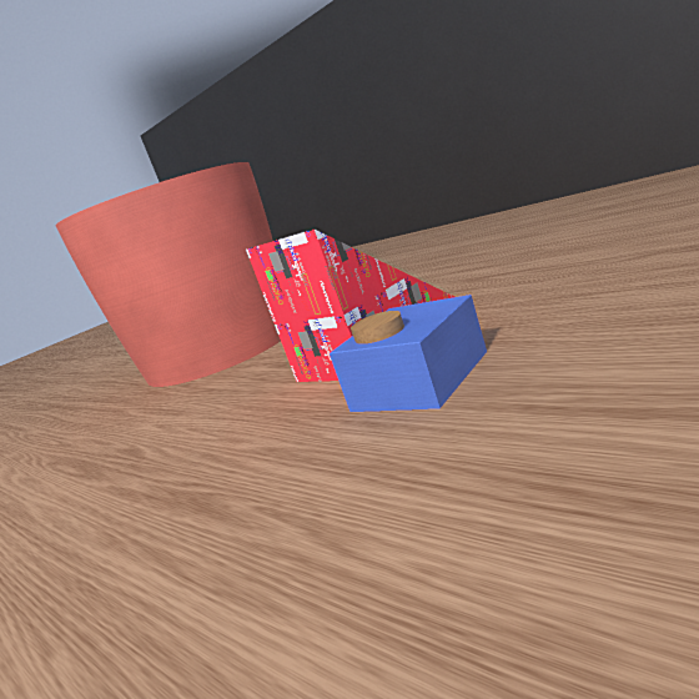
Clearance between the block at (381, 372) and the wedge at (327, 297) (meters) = 0.011
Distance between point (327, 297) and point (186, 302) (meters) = 0.165
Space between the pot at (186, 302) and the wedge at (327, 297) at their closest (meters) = 0.094
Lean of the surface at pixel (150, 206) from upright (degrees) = 2
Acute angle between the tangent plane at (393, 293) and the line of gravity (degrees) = 0
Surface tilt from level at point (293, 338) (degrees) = 90
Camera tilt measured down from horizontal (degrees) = 16
